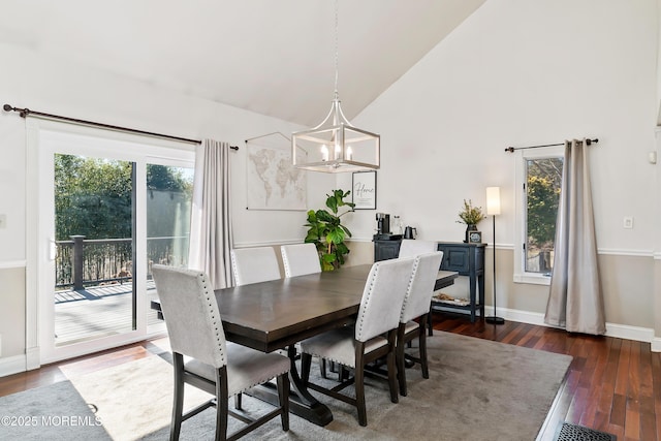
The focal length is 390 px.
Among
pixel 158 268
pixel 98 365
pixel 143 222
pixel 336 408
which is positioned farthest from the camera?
pixel 143 222

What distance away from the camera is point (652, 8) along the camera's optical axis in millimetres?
4059

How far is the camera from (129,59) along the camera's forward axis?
12.4 feet

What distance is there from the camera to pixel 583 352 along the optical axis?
12.6 ft

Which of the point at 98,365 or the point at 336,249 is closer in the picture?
the point at 98,365

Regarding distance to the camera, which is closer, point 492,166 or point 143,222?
point 143,222

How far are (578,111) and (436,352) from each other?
3.18 m

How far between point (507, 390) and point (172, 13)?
4195 mm

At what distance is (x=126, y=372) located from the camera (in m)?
3.35

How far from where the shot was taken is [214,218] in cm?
457

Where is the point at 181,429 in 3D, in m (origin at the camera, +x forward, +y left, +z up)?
(2.43, 0.92, -1.29)

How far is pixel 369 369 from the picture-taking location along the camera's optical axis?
10.2 ft

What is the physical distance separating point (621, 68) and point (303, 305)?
4.34 metres

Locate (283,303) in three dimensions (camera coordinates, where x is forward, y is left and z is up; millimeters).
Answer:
(2508, 299, -525)

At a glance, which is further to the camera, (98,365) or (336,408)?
(98,365)

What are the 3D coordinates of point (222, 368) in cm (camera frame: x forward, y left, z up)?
(202, 55, -76)

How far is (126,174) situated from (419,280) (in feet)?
10.4

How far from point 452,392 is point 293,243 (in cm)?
343

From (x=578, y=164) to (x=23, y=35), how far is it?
18.0 feet

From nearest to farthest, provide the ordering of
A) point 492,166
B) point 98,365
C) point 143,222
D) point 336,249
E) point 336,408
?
point 336,408
point 98,365
point 143,222
point 492,166
point 336,249

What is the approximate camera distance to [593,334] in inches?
169

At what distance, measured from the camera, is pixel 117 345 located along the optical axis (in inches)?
159

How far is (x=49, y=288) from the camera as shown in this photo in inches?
141
